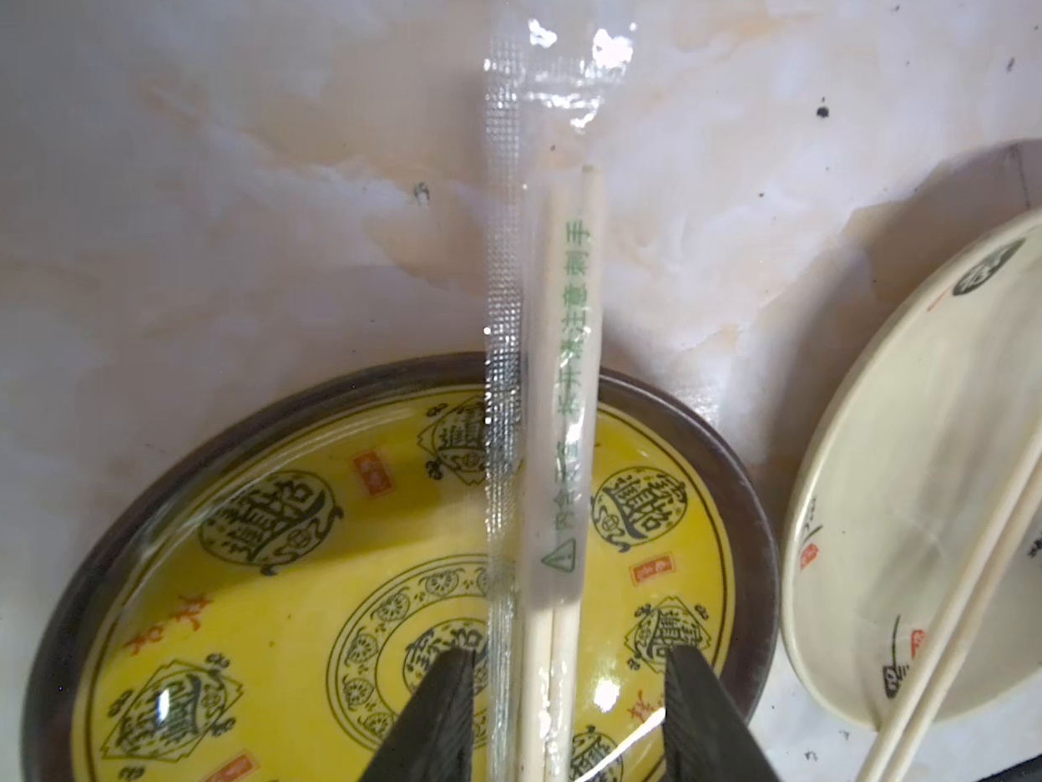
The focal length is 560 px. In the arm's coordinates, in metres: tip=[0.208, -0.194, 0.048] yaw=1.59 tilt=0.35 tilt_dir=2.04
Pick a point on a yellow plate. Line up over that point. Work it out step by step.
Yellow plate: pixel (276, 580)
Going straight down, the gripper lands at: (539, 623)
Gap right in the image ≈ -0.048 m
Gap up in the image ≈ 0.007 m
Image right, in the arm's axes = (cos(yaw), sin(yaw)) = (cos(1.59), sin(1.59)) = (-0.019, 1.000)
Image up, in the arm's axes = (-sin(yaw), cos(yaw)) = (-1.000, -0.019)
Move = gap right × image right + gap up × image up = -0.048 × (-0.019, 1.000) + 0.007 × (-1.000, -0.019) = (-0.006, -0.048) m
Target = tip + move = (0.208, -0.194) + (-0.006, -0.048) = (0.202, -0.242) m
Length of the move = √((-0.006)² + (-0.048)²) = 0.048 m
Lined up to begin with (within 0.02 m)? 0.048 ≥ 0.02, so no
